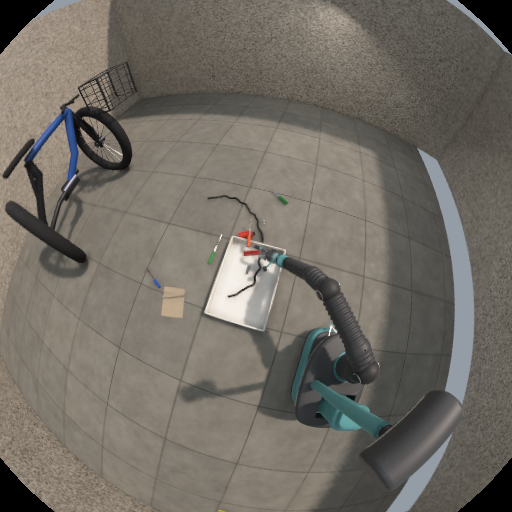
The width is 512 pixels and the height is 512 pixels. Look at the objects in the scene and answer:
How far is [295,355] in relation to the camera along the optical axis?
1106mm

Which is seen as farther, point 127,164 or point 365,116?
point 365,116

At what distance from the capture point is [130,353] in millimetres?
1059

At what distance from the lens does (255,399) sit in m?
0.99

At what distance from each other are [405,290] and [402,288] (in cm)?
3.8

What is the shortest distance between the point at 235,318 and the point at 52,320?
1.82 metres

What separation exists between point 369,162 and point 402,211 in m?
0.70

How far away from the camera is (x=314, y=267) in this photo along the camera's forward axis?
33.80 inches

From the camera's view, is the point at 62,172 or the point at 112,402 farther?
the point at 62,172

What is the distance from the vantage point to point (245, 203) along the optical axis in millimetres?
1505

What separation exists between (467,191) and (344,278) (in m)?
2.52

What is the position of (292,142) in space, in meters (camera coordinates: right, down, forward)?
(0.397, -1.235, 1.867)

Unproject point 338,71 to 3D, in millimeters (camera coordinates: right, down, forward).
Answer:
(1130, -2528, 1664)

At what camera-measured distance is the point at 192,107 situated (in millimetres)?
2240

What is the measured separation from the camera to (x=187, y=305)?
1.21 meters

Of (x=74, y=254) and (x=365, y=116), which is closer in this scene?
(x=74, y=254)

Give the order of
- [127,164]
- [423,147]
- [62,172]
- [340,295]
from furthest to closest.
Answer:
[423,147] > [62,172] > [127,164] > [340,295]

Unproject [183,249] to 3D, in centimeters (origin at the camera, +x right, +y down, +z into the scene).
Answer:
(-52.8, -4.7, 136.4)

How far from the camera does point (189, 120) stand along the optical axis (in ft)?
6.79

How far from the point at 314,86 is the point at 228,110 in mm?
1326

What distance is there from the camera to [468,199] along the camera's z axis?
1443 mm

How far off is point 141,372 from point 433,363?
2.32 m

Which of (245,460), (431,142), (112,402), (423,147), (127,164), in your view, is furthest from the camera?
(423,147)
